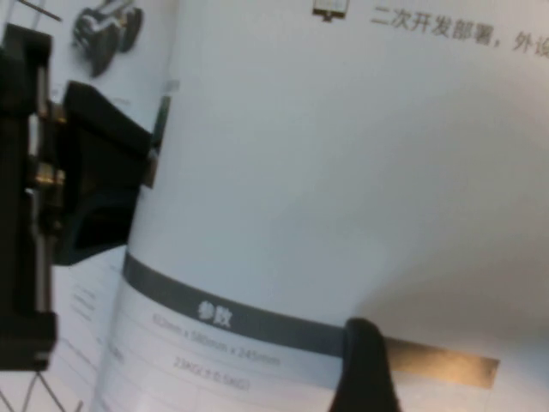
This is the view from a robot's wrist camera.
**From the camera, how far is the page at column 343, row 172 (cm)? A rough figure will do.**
13 cm

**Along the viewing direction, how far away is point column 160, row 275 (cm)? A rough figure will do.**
14 cm

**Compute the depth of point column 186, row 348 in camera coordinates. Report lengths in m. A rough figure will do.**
0.14 m

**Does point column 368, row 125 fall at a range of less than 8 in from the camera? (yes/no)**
yes

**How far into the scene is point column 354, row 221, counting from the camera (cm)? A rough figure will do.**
13 cm

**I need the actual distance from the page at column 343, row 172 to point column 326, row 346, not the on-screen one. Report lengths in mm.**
44 mm

